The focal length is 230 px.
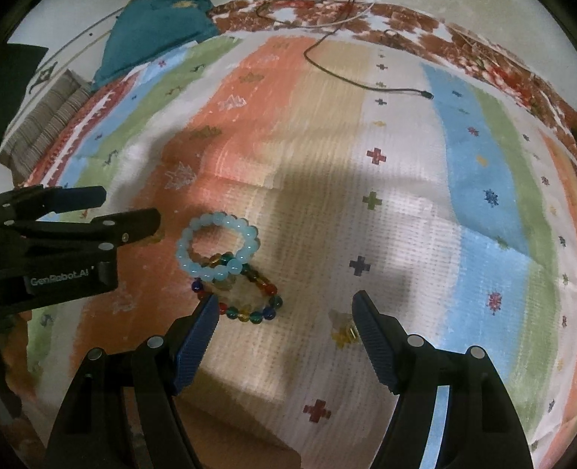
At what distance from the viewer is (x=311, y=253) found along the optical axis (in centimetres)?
17.4

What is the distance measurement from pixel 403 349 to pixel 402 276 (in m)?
0.099

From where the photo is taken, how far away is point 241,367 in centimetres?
14.2

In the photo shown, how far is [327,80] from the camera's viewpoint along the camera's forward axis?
0.881 feet

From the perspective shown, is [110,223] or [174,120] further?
[174,120]

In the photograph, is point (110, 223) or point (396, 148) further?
point (396, 148)

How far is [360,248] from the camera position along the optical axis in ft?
0.562

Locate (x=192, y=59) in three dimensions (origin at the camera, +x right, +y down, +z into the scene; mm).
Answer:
(-201, -370, 351)

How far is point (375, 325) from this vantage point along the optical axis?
0.086 m

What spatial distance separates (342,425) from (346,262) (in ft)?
0.405

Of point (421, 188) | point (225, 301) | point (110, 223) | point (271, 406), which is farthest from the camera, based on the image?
point (421, 188)

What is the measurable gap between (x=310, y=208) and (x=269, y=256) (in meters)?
0.051

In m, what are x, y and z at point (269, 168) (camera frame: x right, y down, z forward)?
(-0.017, -0.062, 0.209)

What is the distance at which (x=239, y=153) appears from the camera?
0.220 metres

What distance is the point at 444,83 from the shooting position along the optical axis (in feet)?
0.897

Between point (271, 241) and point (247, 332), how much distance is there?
0.072 m

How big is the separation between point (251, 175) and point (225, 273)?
0.095 metres

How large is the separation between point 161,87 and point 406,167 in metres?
0.424

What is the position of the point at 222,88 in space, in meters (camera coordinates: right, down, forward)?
(-0.096, -0.213, 0.278)

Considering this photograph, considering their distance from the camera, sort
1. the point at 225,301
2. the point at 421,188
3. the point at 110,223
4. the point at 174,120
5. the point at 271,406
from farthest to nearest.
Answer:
the point at 174,120, the point at 421,188, the point at 225,301, the point at 271,406, the point at 110,223

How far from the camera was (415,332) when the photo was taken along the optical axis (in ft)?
0.456

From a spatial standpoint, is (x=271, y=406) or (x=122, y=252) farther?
(x=122, y=252)

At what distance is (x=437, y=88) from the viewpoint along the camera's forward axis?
0.263 m
